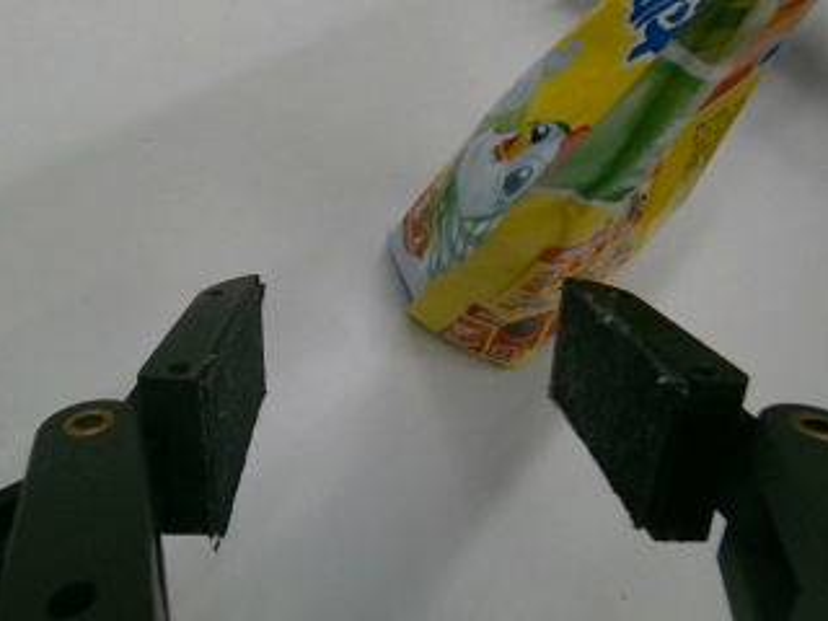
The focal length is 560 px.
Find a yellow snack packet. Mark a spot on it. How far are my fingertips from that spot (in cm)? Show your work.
Where the fingertips would meet: pixel (404, 320), depth ≈ 11.2 cm
Yellow snack packet: pixel (573, 172), depth ≈ 9.9 cm
Ahead = object depth - fingertip depth = 9.9 - 11.2 = -1.3 cm
Right of the fingertips ≈ 2.9 cm
Down from the fingertips ≈ -2.7 cm
Distance = √(ahead² + right² + down²) = √((-1.3)² + 2.9² + (-2.7)²) = 4.2 cm
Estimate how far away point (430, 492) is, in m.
0.18
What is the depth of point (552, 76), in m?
0.14
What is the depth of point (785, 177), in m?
0.30
